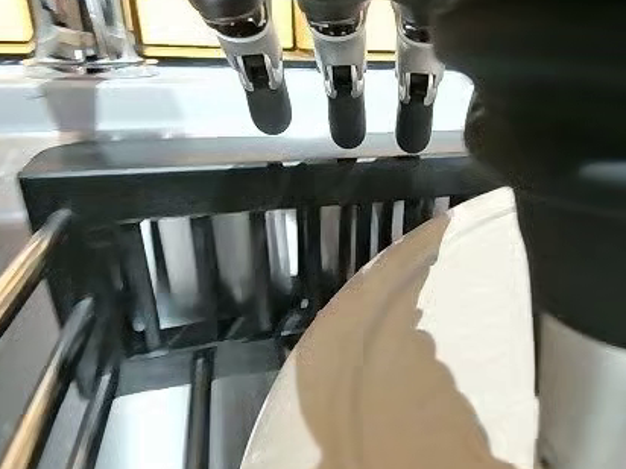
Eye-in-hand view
1. Now find how far point 550,170 is from point 461,410. I need it in cm. Tell me briefly.
My estimate is 10.1cm.
2. Not the pixel distance, the real one: how far is point 477,91 from point 582,324? I need it in cm. Tell me briefly.
About 3.4cm.
3. is the camera less than 3cm away from point 550,170
Return a boolean.
False
4. Along the viewing direction, how far away is point 602,413? I need it in cm. Tell me briefly.
Roughly 6.4cm from the viewpoint.
5. How far are point 540,365 and point 514,157 from each other? I need it in cm. Tell me briefly.
About 3.6cm, straight-line.
